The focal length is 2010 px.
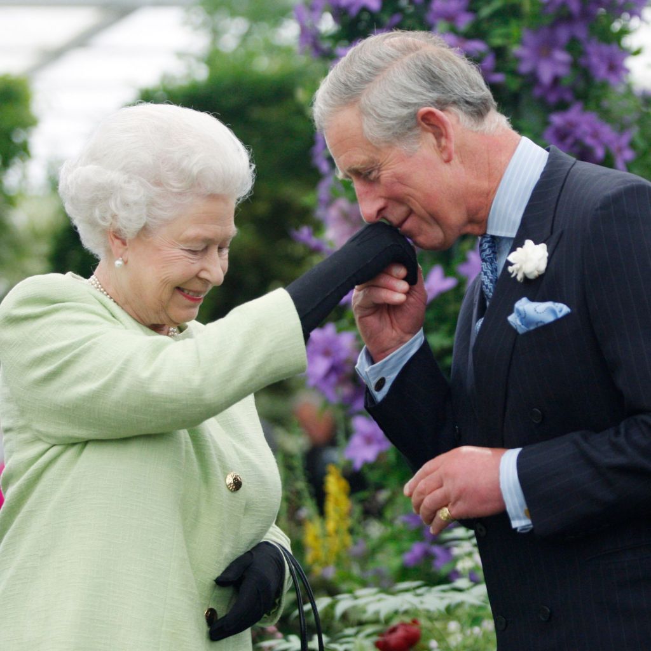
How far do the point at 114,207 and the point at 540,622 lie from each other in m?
1.16

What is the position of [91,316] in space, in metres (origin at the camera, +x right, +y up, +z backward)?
(-0.44, 0.02, -3.81)

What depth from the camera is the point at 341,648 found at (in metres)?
5.49

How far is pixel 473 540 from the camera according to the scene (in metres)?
6.50

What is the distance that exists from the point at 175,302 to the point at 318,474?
9.83 m

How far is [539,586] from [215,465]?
690 millimetres

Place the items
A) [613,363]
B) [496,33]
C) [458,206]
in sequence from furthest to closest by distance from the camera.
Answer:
[496,33] > [458,206] > [613,363]

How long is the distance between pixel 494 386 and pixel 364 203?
64 centimetres

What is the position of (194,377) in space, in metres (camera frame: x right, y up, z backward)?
(-0.23, -0.09, -3.53)

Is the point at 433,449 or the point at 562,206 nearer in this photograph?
the point at 562,206

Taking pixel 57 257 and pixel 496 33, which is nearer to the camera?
pixel 496 33

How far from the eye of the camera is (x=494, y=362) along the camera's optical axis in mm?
4012

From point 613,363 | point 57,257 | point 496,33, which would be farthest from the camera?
point 57,257

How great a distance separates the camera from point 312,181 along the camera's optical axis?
58.9 ft

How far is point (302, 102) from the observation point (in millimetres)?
9047

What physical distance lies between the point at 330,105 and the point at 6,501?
1179 millimetres

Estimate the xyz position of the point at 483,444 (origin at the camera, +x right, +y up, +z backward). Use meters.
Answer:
(0.33, -0.25, -4.19)

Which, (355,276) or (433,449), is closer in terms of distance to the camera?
(355,276)

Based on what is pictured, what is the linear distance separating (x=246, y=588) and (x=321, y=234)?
5.13m

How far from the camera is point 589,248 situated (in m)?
3.71

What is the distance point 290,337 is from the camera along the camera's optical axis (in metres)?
3.63

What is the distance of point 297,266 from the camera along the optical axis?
17984mm

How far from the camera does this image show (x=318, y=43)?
840cm
